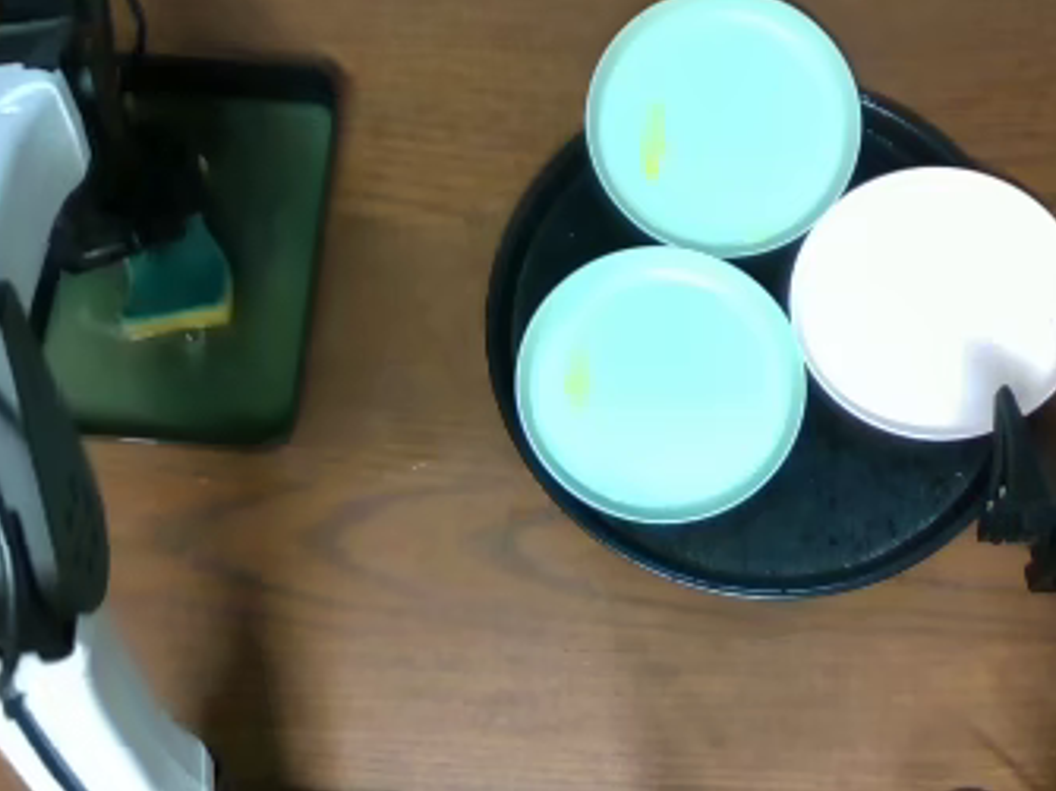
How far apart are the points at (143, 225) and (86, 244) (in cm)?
3.4
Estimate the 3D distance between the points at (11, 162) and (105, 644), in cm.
20.4
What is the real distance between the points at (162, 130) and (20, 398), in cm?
38.7
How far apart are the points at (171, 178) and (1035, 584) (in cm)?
52.7
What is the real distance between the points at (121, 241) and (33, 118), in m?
0.224
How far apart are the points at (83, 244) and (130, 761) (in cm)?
33.1
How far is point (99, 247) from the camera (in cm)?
83.1
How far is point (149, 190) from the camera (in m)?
0.814
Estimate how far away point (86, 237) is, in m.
0.832
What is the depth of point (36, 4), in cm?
72.9
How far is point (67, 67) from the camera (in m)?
0.655
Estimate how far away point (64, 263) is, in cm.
82.9
